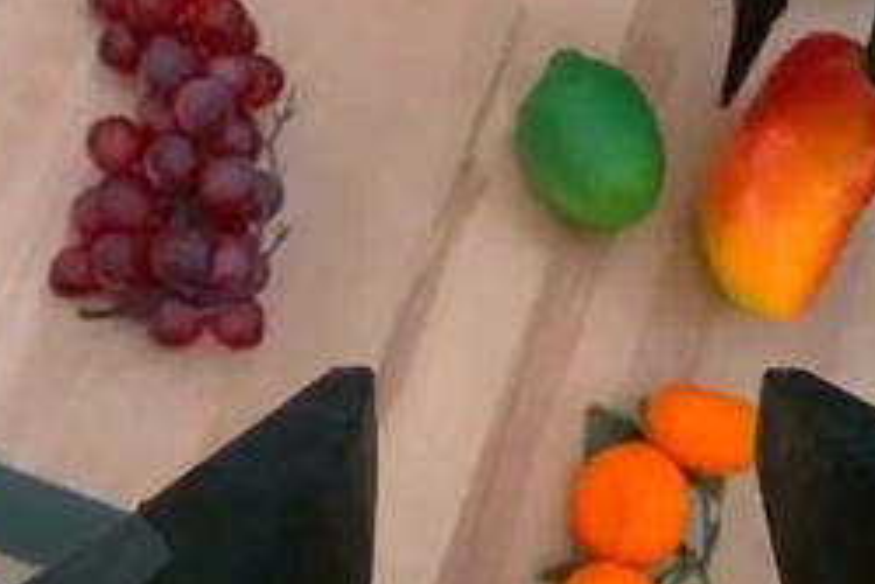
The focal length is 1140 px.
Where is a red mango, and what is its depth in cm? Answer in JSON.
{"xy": [810, 152], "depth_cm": 43.5}
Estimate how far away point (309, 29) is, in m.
0.42
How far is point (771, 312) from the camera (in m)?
0.45
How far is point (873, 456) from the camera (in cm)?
8.4
